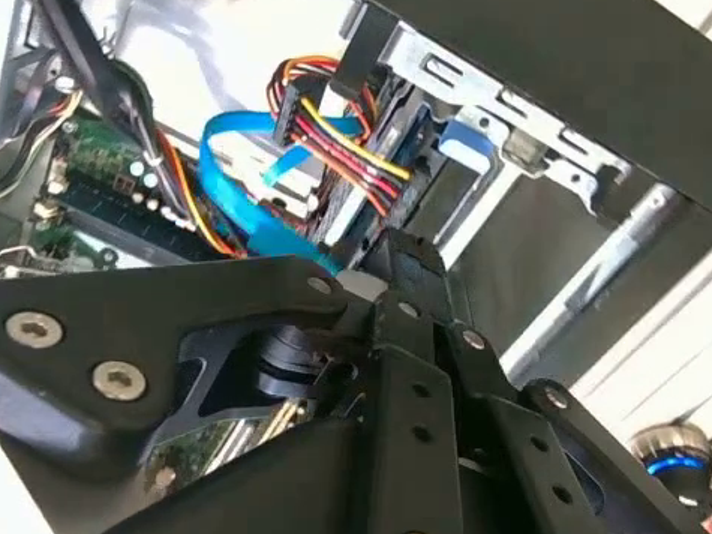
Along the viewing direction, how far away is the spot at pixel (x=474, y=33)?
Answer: roughly 6 inches
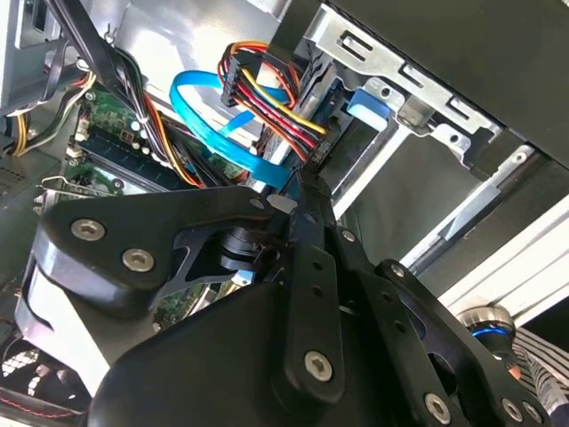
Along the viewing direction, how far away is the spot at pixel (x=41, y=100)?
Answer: roughly 9 inches
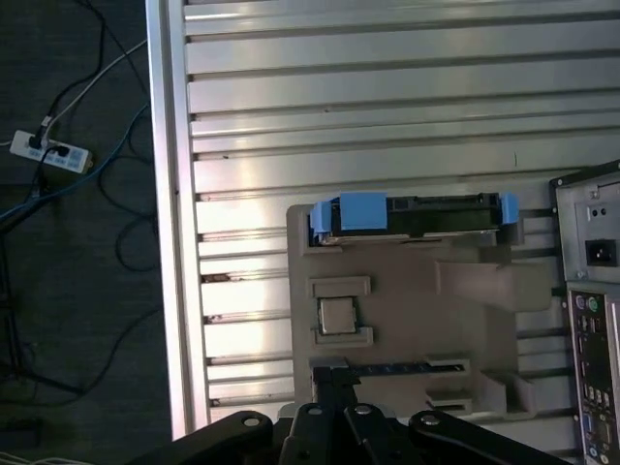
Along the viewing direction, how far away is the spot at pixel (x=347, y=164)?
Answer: roughly 15 inches
